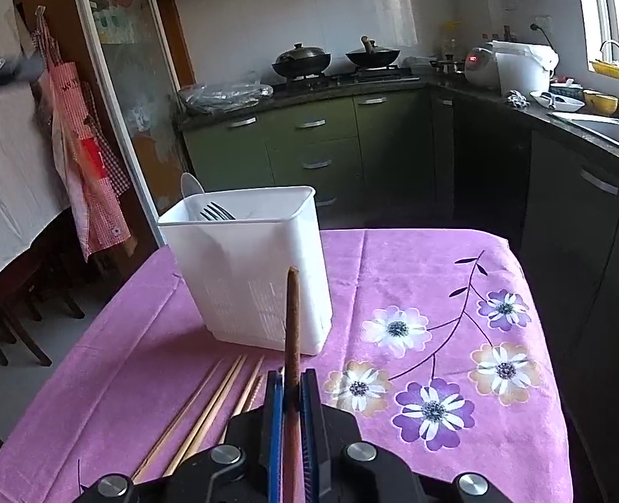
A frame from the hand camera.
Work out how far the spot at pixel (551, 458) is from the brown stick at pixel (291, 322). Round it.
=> 10 inches
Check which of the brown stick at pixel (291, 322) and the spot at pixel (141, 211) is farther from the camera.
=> The spot at pixel (141, 211)
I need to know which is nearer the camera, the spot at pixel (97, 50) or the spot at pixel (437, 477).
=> The spot at pixel (437, 477)
